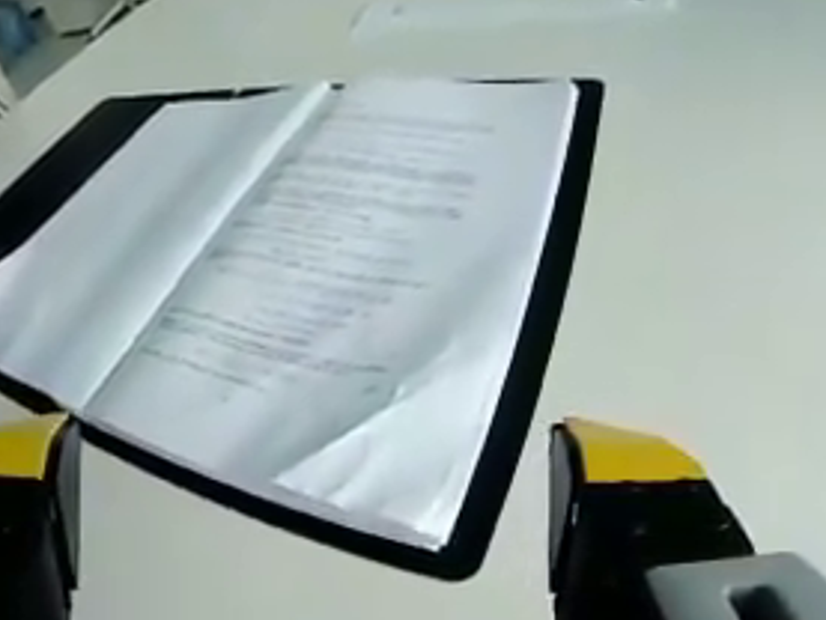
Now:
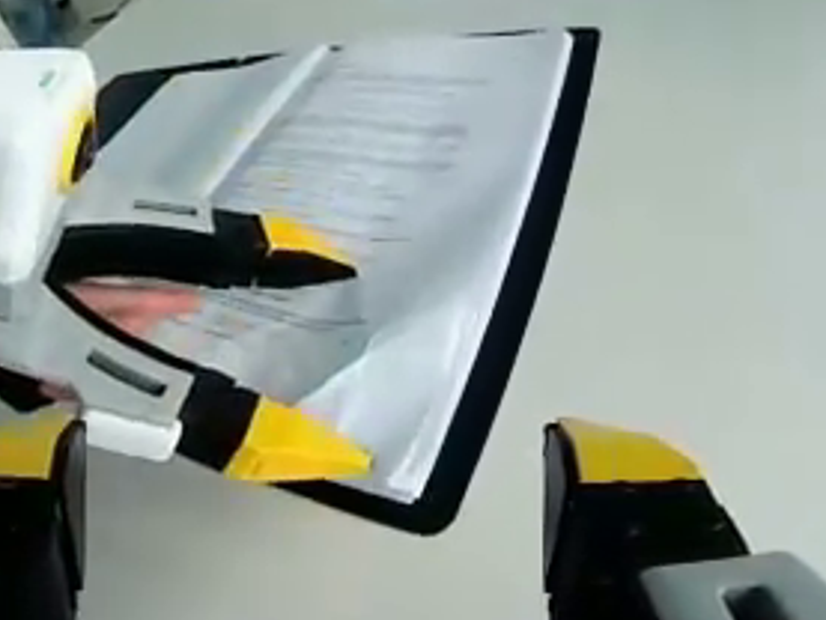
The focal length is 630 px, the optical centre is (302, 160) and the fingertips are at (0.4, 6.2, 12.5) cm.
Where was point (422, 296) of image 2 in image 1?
[440, 344]
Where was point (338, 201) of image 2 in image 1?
[347, 243]
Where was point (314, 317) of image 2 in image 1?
[330, 360]
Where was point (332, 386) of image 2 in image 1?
[357, 434]
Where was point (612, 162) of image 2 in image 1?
[618, 213]
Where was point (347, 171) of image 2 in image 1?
[355, 214]
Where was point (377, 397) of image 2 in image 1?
[404, 447]
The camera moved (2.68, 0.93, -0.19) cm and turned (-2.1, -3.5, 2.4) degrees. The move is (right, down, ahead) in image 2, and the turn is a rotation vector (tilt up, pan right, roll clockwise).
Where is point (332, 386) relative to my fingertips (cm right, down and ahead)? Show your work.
Match in image 1: (357, 434)
Lens distortion: large, but it mostly cancels out here
With the camera's turn undone = (357, 434) rotated by (2.1, 3.5, -2.4) degrees = (406, 406)
Parallax in x = 406 - 332 = 74 px
Pixels from centre = 406 - 302 = 104 px
Depth = (focal length * move right - pixels from centre * move ahead) / parallax = (630 * 2.68 - 104 * (-0.19)) / 74 = (1688.4 - (-19.76)) / 74 = 1708.16 / 74 = 23.1 cm
Right of the camera ~ 1.2 cm
Down from the camera ~ 8.7 cm
Offset = (right, down, depth) - fingertips = (1.2, 8.7, 23.1) - (0.4, 6.2, 12.5) = (0.8, 2.5, 10.6) cm
Between the fingers? no
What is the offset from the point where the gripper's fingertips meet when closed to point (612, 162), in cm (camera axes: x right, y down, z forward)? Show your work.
Match in image 1: (618, 213)
Lens distortion: too large to triangulate
Depth ~ 27.8 cm
Right of the camera ~ 15.0 cm
Down from the camera ~ 0.1 cm
Offset = (right, down, depth) - fingertips = (15.0, 0.1, 27.8) - (0.4, 6.2, 12.5) = (14.6, -6.1, 15.3) cm
Between the fingers? no
